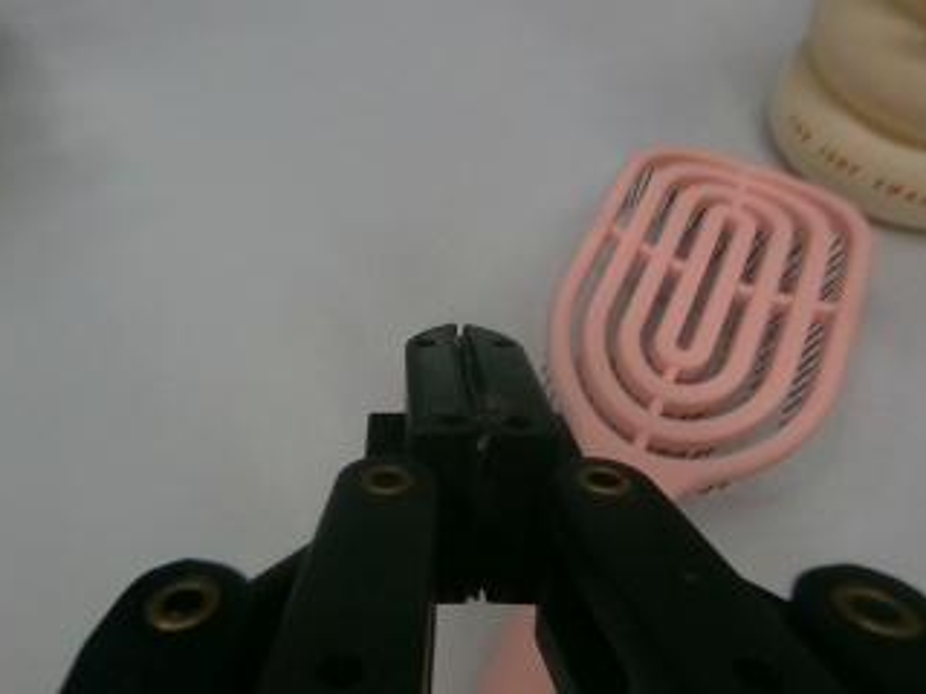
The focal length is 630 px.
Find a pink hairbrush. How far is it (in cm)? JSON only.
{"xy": [704, 313], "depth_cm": 16.8}
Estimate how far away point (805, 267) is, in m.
0.17
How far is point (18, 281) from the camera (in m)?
0.24
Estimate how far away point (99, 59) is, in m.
0.31
